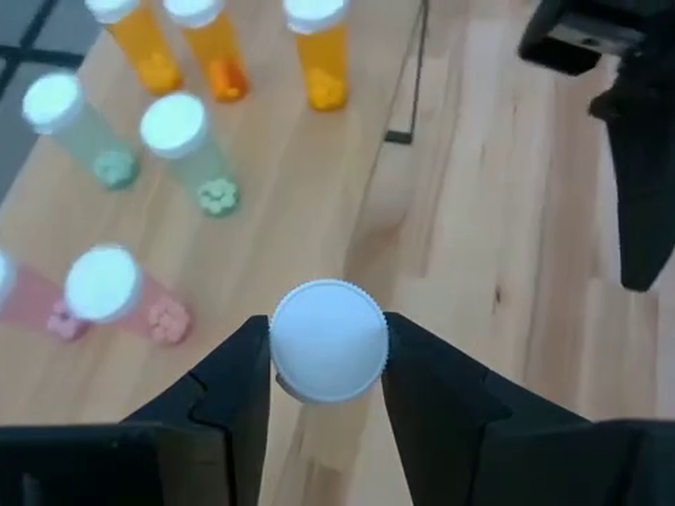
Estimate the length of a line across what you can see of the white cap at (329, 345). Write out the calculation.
Actual span: about 2.5 cm
Opposite edges: (329, 280), (329, 402)
Apparent span = 402 - 280 = 122 px
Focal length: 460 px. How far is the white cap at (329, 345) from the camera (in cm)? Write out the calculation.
Distance = focal length * actual span / apparent span = 460 * 2.5 / 122 = 9.4 cm
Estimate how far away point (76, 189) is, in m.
0.249
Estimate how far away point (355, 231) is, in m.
0.214
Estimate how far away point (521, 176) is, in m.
0.361
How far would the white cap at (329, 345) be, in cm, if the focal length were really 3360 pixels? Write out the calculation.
Distance = focal length * actual span / apparent span = 3360 * 2.5 / 122 = 68.9 cm
